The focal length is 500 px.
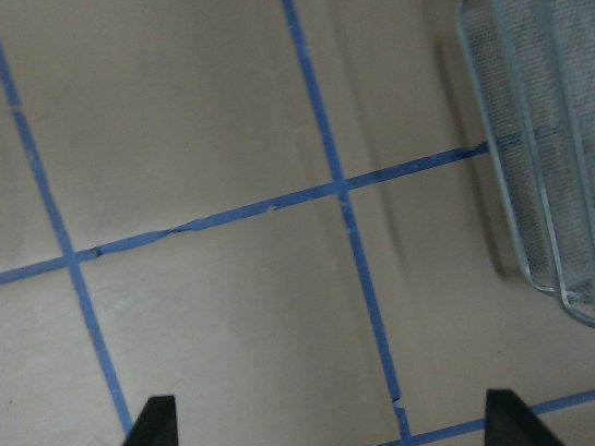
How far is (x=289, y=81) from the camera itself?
16.23 inches

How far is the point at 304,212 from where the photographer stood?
428 millimetres

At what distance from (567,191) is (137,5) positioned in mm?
376

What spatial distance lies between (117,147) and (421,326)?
0.989 feet

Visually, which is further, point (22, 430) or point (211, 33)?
point (22, 430)

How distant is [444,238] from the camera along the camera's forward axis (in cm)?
43.2

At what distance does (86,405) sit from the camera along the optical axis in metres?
0.449

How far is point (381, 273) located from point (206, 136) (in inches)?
7.40

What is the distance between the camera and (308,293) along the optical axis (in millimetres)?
438

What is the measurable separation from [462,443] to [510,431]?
372 millimetres

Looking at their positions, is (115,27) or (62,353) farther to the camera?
(62,353)

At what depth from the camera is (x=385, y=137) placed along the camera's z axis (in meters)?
0.420

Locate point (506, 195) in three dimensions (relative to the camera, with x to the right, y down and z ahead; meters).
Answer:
(0.174, -0.023, 0.423)

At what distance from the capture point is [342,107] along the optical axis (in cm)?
41.6

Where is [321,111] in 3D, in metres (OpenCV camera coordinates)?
(0.020, -0.092, 0.416)

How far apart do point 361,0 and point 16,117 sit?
0.977ft

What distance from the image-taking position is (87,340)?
1.446 ft

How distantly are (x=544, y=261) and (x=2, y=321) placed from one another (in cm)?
46.7

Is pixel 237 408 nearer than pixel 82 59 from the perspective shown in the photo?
No

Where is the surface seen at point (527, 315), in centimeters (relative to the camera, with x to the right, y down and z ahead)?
(20.1, 8.1, 44.2)

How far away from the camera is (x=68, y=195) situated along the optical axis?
16.64 inches
